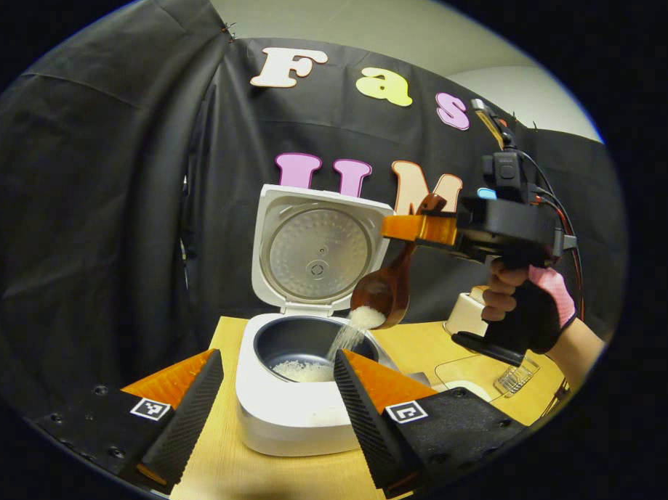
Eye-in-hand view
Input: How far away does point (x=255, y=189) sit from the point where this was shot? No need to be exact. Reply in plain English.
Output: The camera is 67 centimetres from point (x=255, y=189).
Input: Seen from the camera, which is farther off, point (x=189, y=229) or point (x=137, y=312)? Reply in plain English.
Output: That's point (x=189, y=229).
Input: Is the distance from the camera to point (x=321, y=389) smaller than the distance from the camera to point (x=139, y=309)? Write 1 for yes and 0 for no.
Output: 1
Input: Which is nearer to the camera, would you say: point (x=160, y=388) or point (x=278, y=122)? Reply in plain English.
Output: Closer: point (x=160, y=388)
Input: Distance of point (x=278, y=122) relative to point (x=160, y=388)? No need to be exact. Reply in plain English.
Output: I'd say 81 centimetres.
